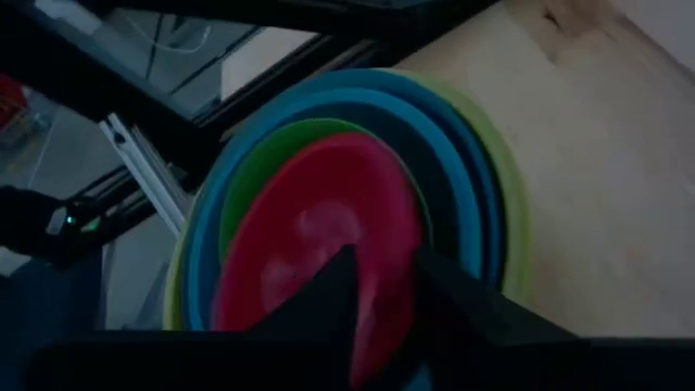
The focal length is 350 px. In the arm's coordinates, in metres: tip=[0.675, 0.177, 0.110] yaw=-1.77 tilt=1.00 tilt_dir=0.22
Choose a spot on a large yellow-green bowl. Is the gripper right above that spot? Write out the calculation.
Large yellow-green bowl: pixel (518, 222)
Spot straight below the gripper: (384, 257)
Gap right in the image ≈ 0.037 m
Gap up in the image ≈ 0.013 m
Image right, in the arm's axes = (cos(yaw), sin(yaw)) = (cos(-1.77), sin(-1.77)) = (-0.198, -0.980)
Image up, in the arm's axes = (-sin(yaw), cos(yaw)) = (0.980, -0.198)
Move = gap right · image right + gap up · image up = 0.037 · (-0.198, -0.980) + 0.013 · (0.980, -0.198) = (0.005, -0.039) m
New position = tip + move = (0.675, 0.177) + (0.005, -0.039) = (0.680, 0.138) m
Length of the move = √(0.005² + (-0.039)²) = 0.039 m
Lined up (within 0.02 m)? 0.039 ≥ 0.02, so no
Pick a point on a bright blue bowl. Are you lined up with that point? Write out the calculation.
Bright blue bowl: pixel (369, 109)
Spot straight below the gripper: (384, 257)
Gap right in the image ≈ -0.010 m
Gap up in the image ≈ 0.076 m
Image right, in the arm's axes = (cos(yaw), sin(yaw)) = (cos(-1.77), sin(-1.77)) = (-0.198, -0.980)
Image up, in the arm's axes = (-sin(yaw), cos(yaw)) = (0.980, -0.198)
Move = gap right · image right + gap up · image up = -0.010 · (-0.198, -0.980) + 0.076 · (0.980, -0.198) = (0.076, -0.005) m
New position = tip + move = (0.675, 0.177) + (0.076, -0.005) = (0.751, 0.172) m
Length of the move = √(0.076² + (-0.005)²) = 0.076 m
Lined up (within 0.02 m)? 0.076 ≥ 0.02, so no
